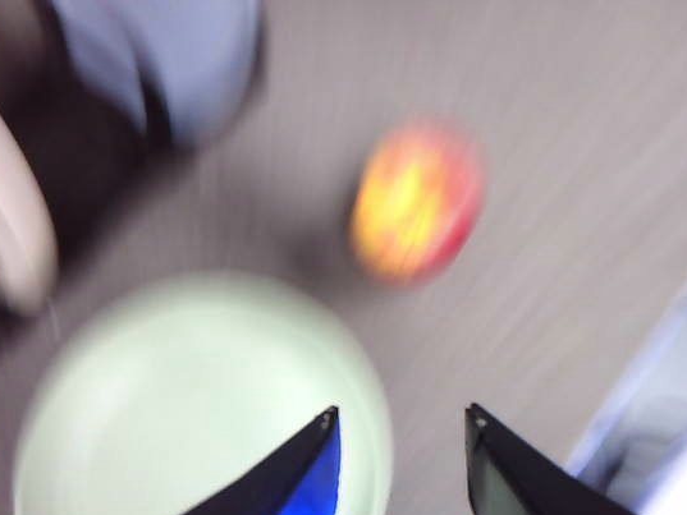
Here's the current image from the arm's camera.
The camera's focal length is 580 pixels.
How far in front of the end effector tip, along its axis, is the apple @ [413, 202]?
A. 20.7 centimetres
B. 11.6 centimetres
A.
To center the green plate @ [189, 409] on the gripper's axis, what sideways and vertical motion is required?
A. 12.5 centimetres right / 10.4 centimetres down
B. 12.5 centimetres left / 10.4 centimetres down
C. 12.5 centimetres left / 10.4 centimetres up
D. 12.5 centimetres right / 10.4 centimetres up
B.
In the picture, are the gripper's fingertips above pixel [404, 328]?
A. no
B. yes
A.
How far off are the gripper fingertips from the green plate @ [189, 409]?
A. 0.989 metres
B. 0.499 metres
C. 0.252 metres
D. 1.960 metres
C.
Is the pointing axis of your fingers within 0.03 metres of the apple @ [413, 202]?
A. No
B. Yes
B.
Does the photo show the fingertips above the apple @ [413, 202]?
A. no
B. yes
A.
